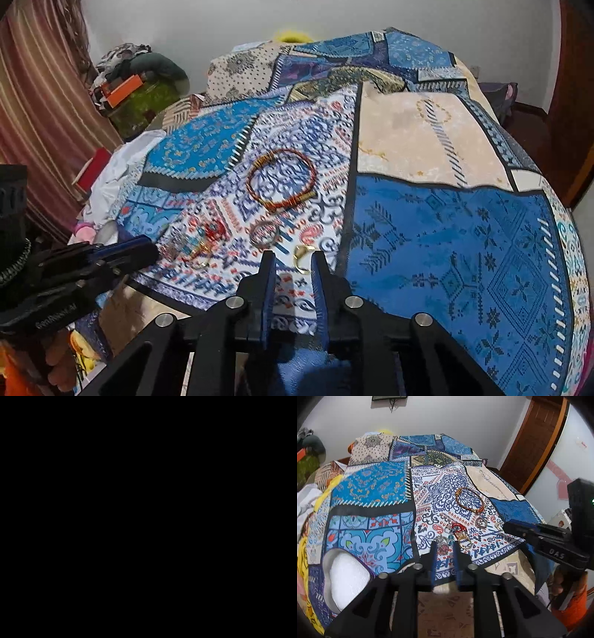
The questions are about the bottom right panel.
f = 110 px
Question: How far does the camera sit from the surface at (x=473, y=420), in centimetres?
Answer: About 116.5 centimetres

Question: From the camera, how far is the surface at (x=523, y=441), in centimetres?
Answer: About 130.7 centimetres

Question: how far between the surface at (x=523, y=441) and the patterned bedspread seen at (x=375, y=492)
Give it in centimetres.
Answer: About 222.6 centimetres

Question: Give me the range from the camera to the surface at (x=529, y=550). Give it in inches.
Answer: About 5.5 inches

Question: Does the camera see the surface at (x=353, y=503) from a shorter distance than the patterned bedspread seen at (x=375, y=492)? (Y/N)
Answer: Y

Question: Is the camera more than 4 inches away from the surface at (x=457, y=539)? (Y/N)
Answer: Y

